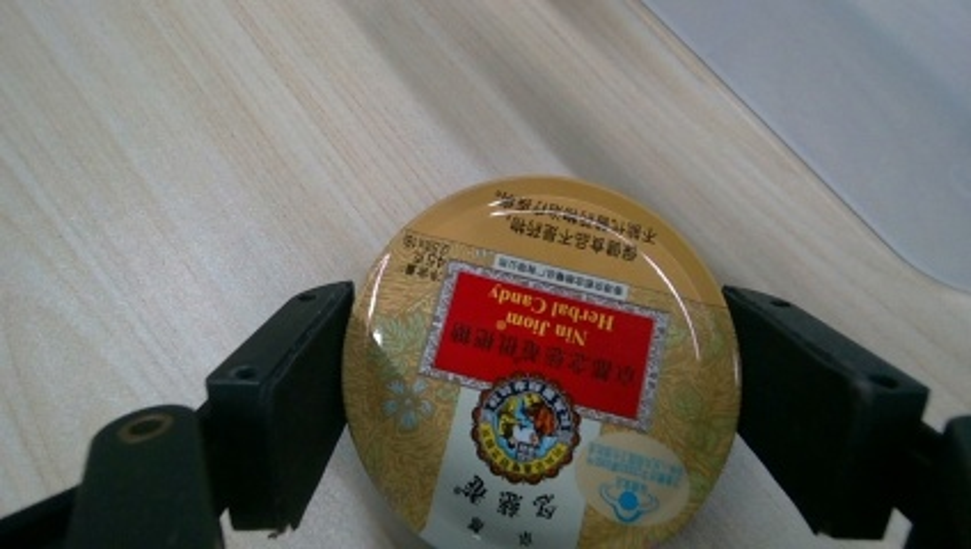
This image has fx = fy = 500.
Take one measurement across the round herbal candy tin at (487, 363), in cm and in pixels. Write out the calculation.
True size ≈ 5.9 cm
Opposite edges: (344, 363), (736, 363)
Size in the image = 736 - 344 = 392 px
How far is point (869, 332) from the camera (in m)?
0.112
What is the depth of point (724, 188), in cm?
11.9
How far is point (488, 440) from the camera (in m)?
0.084
